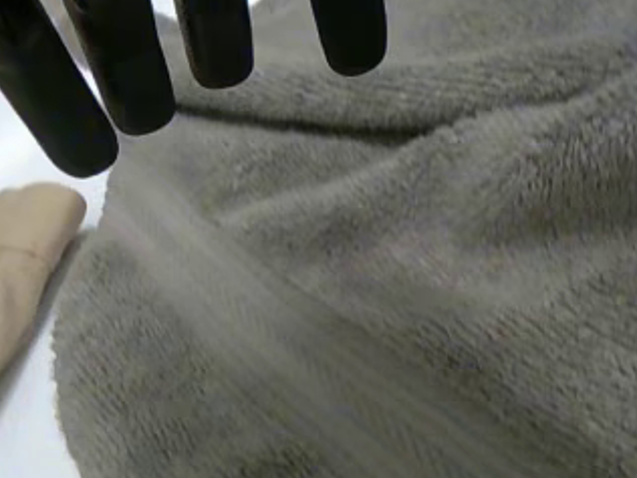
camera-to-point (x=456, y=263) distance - 216 millimeters.
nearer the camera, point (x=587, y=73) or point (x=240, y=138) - Point (x=587, y=73).
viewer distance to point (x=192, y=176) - 309 millimeters.
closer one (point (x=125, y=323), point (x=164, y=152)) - Point (x=125, y=323).
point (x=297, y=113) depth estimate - 298 millimeters.
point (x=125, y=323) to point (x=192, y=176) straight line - 78 millimeters.
